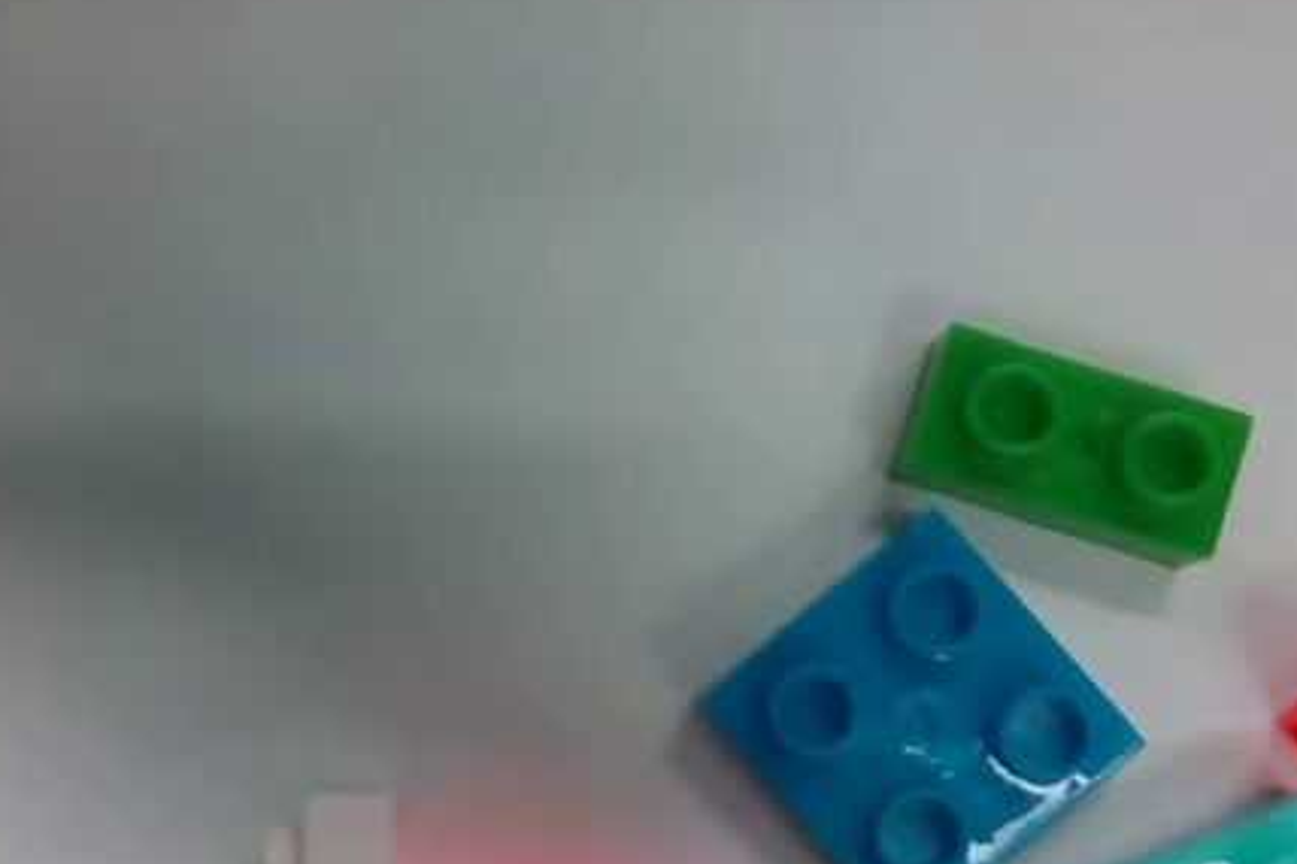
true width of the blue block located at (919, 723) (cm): 3
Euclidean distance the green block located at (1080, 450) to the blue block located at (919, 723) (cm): 3
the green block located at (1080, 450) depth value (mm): 186
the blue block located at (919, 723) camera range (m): 0.18
